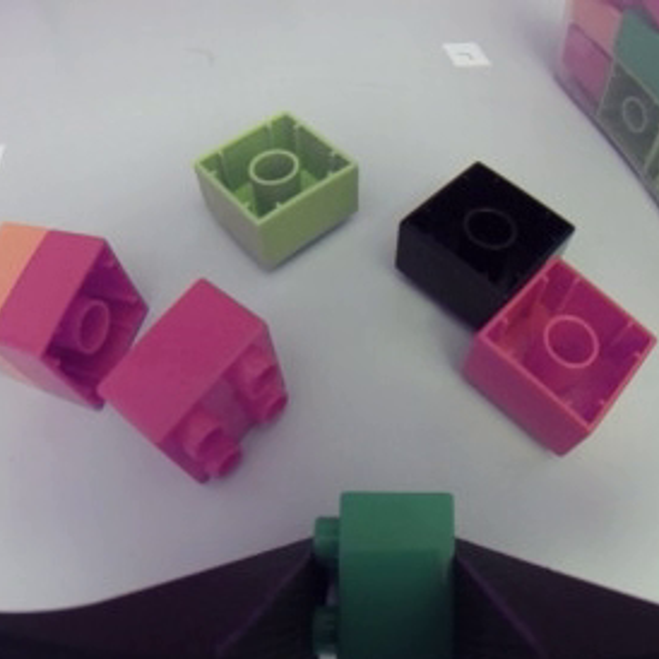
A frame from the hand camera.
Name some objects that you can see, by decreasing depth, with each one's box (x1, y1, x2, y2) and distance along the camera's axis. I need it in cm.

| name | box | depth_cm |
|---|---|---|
| pink toy brick | [563, 26, 613, 106] | 16.1 |
| light green toy brick | [195, 113, 358, 269] | 12.9 |
| black toy brick | [394, 161, 572, 329] | 12.4 |
| pink toy brick | [462, 260, 654, 455] | 12.4 |
| pink toy brick | [101, 279, 289, 483] | 9.8 |

